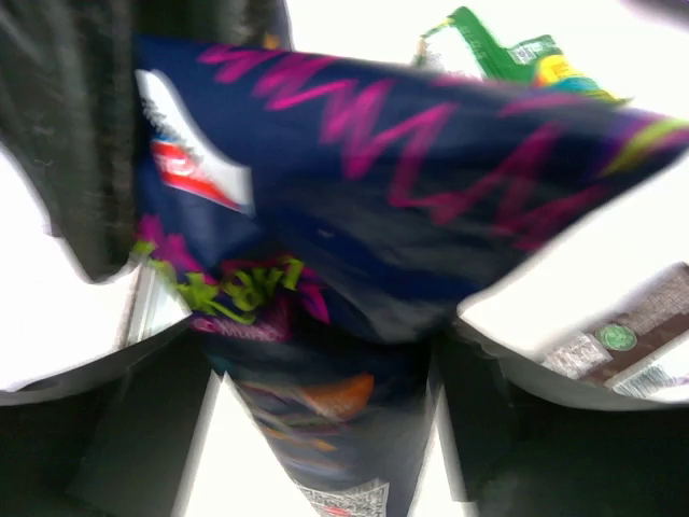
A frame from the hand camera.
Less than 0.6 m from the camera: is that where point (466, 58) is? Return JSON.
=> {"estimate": true}
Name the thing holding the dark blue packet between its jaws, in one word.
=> Gripper
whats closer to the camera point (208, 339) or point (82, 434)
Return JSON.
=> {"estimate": "point (82, 434)"}
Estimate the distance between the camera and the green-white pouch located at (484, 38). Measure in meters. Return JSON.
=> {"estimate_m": 0.294}
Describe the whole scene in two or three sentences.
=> A black gripper is holding a crumpled dark blue packet with pink zigzag lines close to the camera. Behind it, on a bright white surface, are a green packet near the top and a brown and white package at the right edge. Much of the image is blurry.
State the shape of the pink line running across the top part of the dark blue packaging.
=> It is a jagged zigzag.
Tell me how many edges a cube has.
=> A cube has 12 edges.
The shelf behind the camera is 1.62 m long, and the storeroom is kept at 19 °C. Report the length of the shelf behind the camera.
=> The shelf is 1.62 m long.
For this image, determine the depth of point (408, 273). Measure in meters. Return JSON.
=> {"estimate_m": 0.070}
